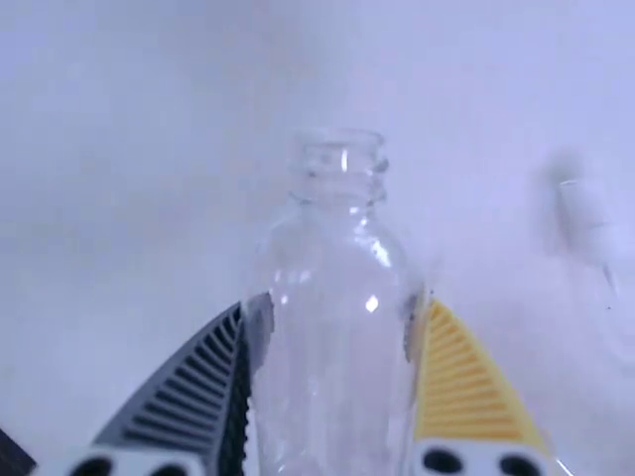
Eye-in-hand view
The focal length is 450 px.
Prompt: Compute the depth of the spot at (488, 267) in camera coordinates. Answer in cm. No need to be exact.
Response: 22 centimetres

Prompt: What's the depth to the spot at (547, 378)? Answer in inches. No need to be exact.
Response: 9 inches

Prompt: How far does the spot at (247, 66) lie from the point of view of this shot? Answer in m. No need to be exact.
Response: 0.23 metres

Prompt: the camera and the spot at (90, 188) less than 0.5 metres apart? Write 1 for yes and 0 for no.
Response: 1

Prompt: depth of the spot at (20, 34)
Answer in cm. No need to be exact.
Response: 24 centimetres

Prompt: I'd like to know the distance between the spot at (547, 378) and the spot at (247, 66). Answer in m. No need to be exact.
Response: 0.22 metres

